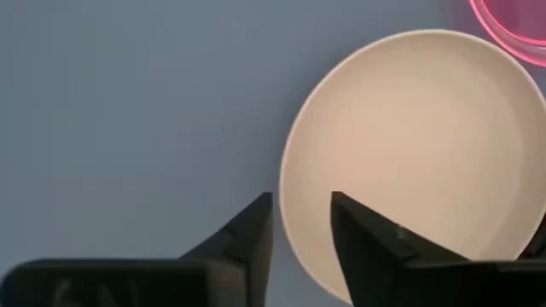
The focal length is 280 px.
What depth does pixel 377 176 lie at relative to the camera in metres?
0.178

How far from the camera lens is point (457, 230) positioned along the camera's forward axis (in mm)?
189

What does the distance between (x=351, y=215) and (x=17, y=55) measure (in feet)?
0.638

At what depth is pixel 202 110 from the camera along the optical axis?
6.66 inches

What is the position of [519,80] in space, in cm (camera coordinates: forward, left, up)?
(16.5, -14.8, 4.5)

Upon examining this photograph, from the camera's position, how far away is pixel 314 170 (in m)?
0.171

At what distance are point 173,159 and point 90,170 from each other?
0.166 ft

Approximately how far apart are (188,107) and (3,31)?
10.4 centimetres

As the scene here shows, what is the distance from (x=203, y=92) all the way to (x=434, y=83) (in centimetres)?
14.1

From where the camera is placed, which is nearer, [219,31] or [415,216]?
[219,31]

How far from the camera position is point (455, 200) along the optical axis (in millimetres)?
185

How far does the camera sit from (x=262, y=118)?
0.174 m

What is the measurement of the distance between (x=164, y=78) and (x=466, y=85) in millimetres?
184

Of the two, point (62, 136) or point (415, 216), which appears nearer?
point (62, 136)

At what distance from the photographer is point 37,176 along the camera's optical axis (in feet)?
0.539

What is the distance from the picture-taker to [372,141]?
0.566 feet

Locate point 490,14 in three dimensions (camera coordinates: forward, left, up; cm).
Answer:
(17.6, -13.9, 9.1)

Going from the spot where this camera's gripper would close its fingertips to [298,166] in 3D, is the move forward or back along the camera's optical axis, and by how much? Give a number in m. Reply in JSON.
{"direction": "forward", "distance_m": 0.058}

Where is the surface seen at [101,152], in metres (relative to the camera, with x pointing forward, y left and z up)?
(0.166, 0.106, 0.002)

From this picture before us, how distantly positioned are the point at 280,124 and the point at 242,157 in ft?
0.104

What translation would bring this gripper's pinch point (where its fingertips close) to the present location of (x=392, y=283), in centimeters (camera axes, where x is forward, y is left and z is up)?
(-4.8, -1.6, -1.0)

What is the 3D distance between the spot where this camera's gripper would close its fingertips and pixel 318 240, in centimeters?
7.9

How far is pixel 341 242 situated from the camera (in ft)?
0.298

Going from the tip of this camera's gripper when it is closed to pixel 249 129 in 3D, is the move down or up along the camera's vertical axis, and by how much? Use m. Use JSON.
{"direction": "up", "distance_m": 0.035}
